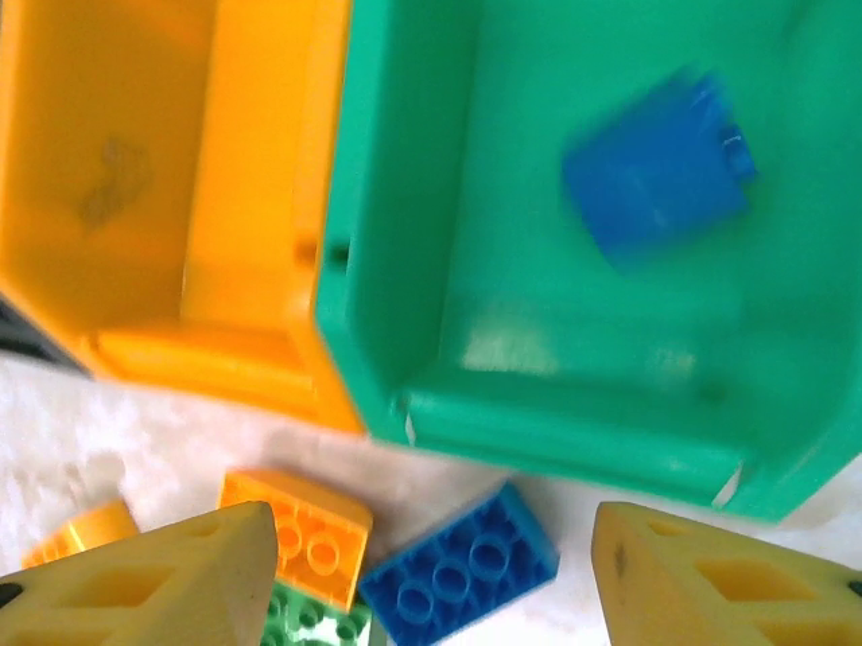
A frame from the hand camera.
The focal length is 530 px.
Question: Splitting the picture with one vertical line so the blue lego at (489, 557) and the orange lego at (325, 528) land on different sides, which side gets the orange lego at (325, 528): left or right?
Answer: Left

Question: Which way in the image should the blue lego at (489, 557) be dragged so it ends up nearer the orange lego at (325, 528), right or left?
Answer: Left

